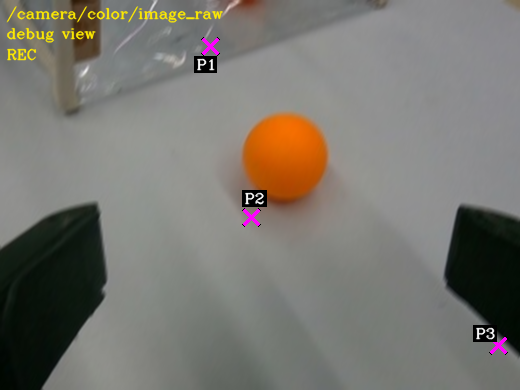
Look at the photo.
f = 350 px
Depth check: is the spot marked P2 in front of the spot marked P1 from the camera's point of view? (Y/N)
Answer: Y.
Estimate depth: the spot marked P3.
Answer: 5.9 in.
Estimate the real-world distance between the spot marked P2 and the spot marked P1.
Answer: 5.3 in.
